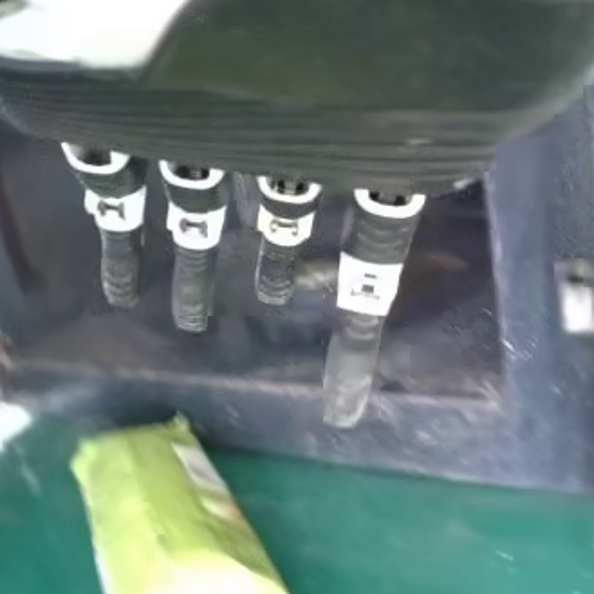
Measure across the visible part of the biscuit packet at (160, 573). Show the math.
Actual size ~ 5.4 cm
Edge pixels: (103, 587), (265, 548)
Size in the image = sqrt((265 - 103)**2 + (587 - 548)**2) = 167 px
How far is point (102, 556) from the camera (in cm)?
21.3
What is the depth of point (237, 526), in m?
0.215
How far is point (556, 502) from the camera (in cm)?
22.2
